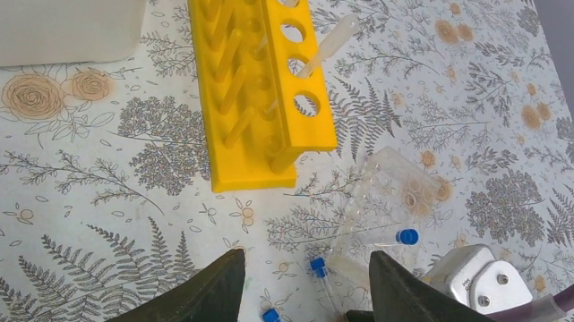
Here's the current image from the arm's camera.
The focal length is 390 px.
**Question:** You're trying to reach the floral table cover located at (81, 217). Move left or right? Answer in a sentence.
**Answer:** In this image, the floral table cover sits on the gripper's left.

**Question:** Gripper needs to go left or right to reach the blue cap located at (270, 316)? Answer in a sentence.
**Answer:** In the photo, the blue cap located at (270, 316) is found to the left of the gripper.

**Question:** Along the gripper's axis, how far is the blue cap located at (270, 316) ahead of the jaws? Answer in a sentence.
**Answer:** The fingertips would draw even with the blue cap located at (270, 316) after a forward move of 5.7 centimeters.

**Question:** sideways move needed to align with the long yellow holed rack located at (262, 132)? Answer in a sentence.
**Answer:** To be in line with the long yellow holed rack, the fingertips should slide 4.5 centimeters left.

**Question:** How far does the arm still need to advance before the fingertips are even with the long yellow holed rack? Answer in a sentence.
**Answer:** To be level with the long yellow holed rack, the gripper must still advance 20.2 centimeters.

